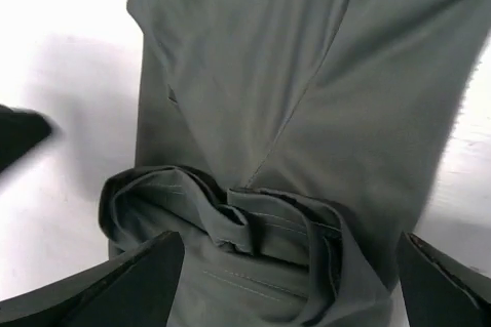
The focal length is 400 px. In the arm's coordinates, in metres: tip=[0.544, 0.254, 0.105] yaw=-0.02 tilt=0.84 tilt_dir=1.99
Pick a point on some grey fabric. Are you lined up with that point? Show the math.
Grey fabric: at (307, 67)
Spot straight below the gripper: (342, 216)
Offset right in the image ≈ -0.031 m
Offset up in the image ≈ 0.077 m
Image right, in the arm's axes = (cos(yaw), sin(yaw)) = (cos(-0.02), sin(-0.02)) = (1.000, -0.020)
Image up, in the arm's axes = (-sin(yaw), cos(yaw)) = (0.020, 1.000)
Move = offset right × image right + offset up × image up = -0.031 × (1.000, -0.020) + 0.077 × (0.020, 1.000) = (-0.029, 0.078) m
Target = tip + move = (0.544, 0.254) + (-0.029, 0.078) = (0.515, 0.332) m
Distance to move = √((-0.029)² + 0.078²) = 0.083 m
Lined up (within 0.02 m)? 0.083 ≥ 0.02, so no
